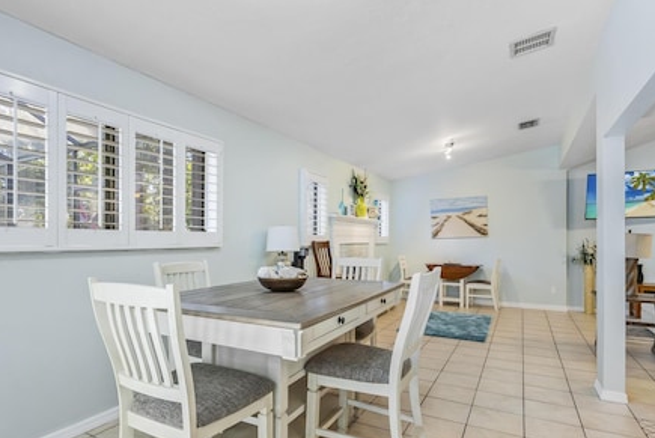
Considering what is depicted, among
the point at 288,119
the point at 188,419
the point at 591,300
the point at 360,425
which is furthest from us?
the point at 591,300

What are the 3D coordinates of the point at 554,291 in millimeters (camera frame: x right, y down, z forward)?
(3725, 1226, 6217)

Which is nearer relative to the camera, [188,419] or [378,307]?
[188,419]

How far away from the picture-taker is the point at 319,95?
11.1 ft

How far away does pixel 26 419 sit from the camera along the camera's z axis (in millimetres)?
1829

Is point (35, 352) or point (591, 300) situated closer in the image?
point (35, 352)

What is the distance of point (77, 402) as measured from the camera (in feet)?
6.79

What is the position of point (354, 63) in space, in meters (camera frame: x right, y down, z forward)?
(0.19, -1.17, 2.92)

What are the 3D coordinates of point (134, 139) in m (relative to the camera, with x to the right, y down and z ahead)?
(-1.32, -0.53, 2.47)

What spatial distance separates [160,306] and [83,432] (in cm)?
168

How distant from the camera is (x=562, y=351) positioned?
12.8 feet

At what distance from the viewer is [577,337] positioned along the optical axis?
4452 millimetres

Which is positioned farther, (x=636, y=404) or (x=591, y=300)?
(x=591, y=300)

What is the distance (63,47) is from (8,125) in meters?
0.61

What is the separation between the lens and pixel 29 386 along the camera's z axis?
186 centimetres

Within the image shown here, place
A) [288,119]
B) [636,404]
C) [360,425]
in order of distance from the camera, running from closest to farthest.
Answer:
[360,425]
[636,404]
[288,119]

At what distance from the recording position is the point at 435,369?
130 inches

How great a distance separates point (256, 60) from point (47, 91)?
1304 millimetres

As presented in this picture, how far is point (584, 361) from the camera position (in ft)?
11.7

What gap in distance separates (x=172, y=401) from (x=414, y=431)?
128cm

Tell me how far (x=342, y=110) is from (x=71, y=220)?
2.60 metres

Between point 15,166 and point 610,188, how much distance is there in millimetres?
3757

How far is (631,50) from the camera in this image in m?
2.27
